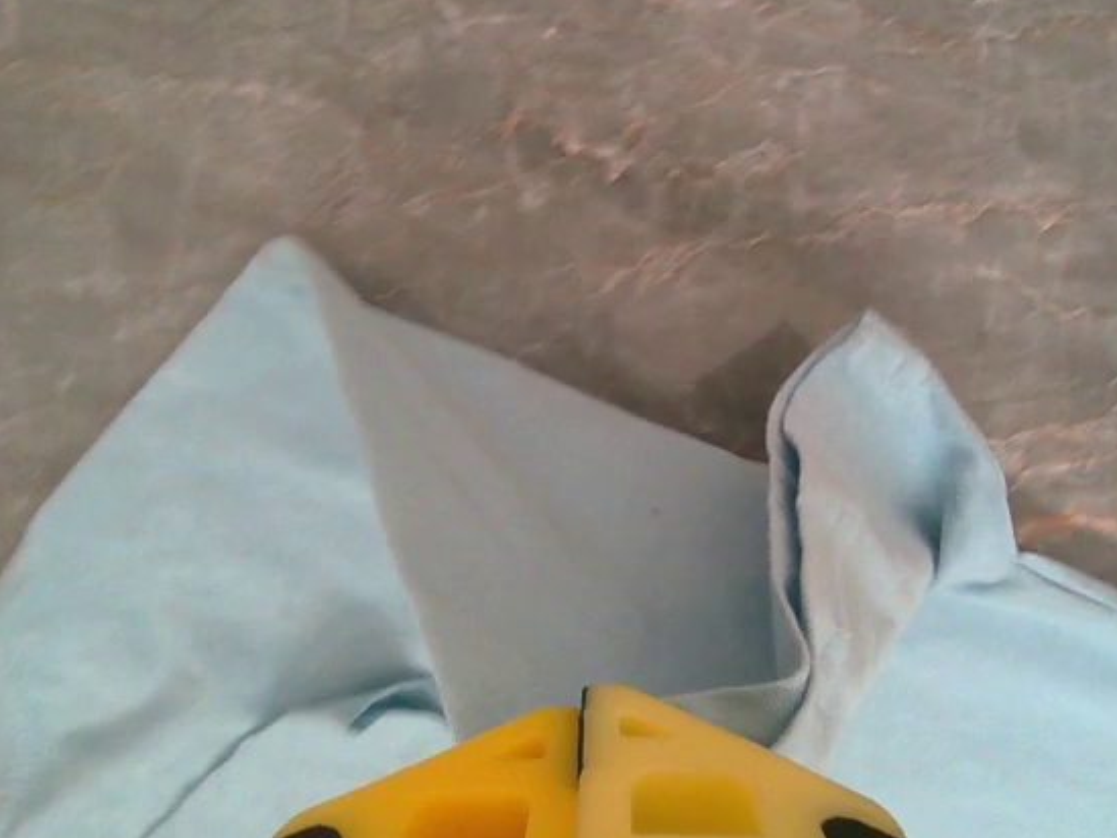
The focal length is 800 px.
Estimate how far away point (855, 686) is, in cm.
23.4
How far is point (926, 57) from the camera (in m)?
0.224
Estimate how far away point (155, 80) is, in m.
0.222
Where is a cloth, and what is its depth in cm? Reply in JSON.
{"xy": [253, 611], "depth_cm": 24.0}
